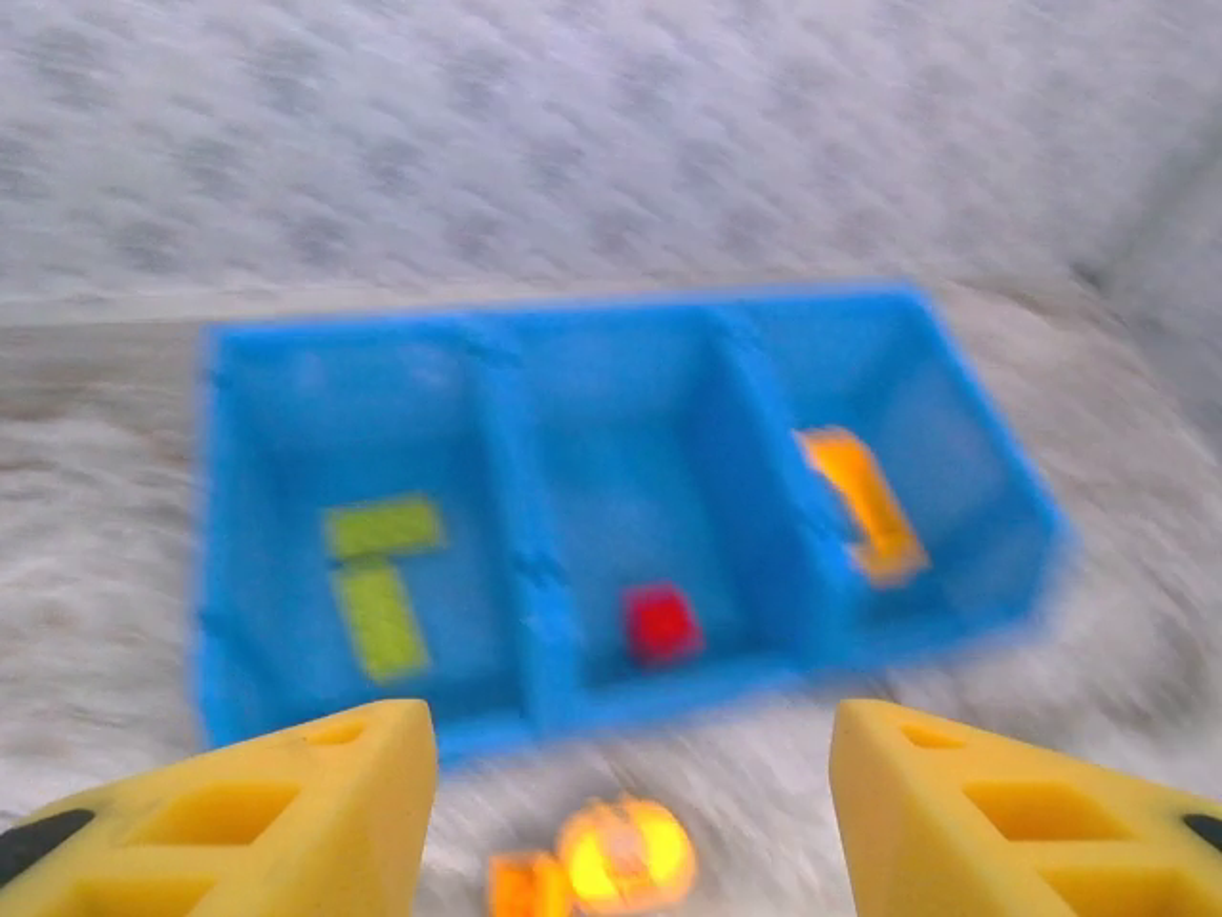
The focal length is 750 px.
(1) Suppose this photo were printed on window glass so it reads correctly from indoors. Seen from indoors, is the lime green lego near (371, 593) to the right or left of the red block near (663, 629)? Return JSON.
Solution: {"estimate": "left"}
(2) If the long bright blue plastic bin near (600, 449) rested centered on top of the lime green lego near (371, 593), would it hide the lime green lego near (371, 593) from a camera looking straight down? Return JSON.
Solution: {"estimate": "yes"}
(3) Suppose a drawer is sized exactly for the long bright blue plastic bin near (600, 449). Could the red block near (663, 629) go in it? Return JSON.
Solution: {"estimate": "yes"}
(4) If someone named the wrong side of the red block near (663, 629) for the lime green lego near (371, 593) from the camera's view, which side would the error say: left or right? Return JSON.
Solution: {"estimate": "right"}
